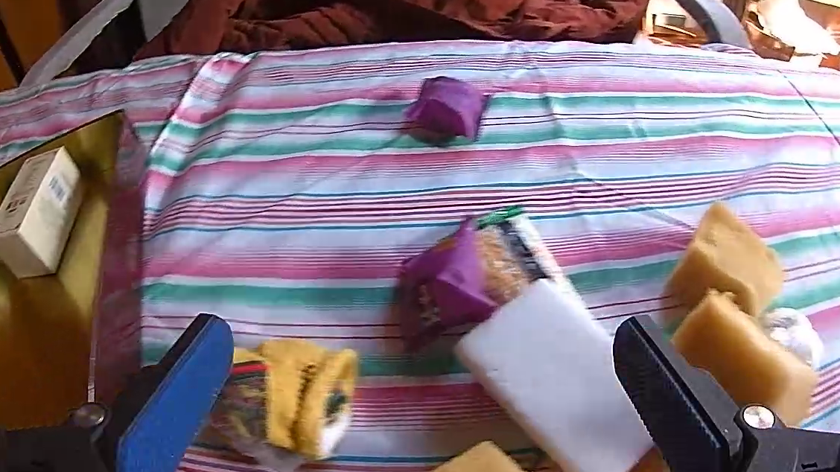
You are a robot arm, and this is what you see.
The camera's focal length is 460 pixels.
The striped cloth at <290, 190> is offset from the tan sponge at <728, 258>, in the camera's directions, by 26.9 centimetres left, 3.8 centimetres up and 9.9 centimetres forward.
In this picture, the small purple wrapper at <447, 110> is positioned, with respect to the tan sponge, to the left.
Compared with the small purple wrapper, the tan sponge is, in distance from the camera, closer.
For the small purple wrapper versus the striped cloth at <290, 190> in the camera frame, the vertical direction is up.
